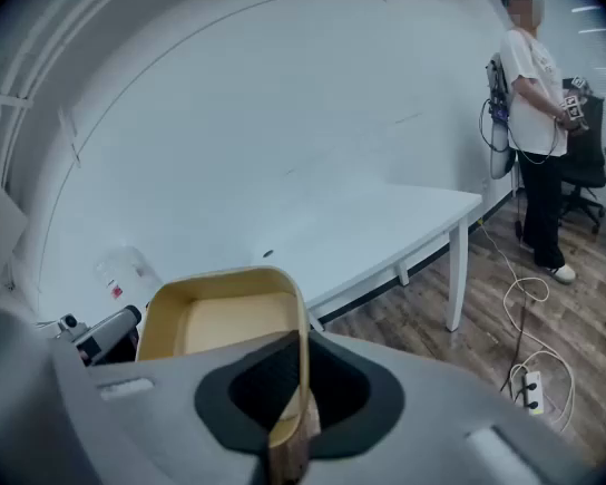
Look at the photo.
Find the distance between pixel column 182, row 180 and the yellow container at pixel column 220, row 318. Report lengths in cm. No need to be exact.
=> ~100 cm
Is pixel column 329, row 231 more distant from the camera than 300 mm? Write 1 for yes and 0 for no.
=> 1
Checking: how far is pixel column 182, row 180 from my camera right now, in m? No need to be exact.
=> ~0.81 m
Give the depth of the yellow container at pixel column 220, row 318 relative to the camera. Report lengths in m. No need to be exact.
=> ~0.15 m
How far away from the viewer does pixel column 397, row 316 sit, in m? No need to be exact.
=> ~1.04 m
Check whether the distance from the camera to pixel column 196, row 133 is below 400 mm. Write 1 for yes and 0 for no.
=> 0
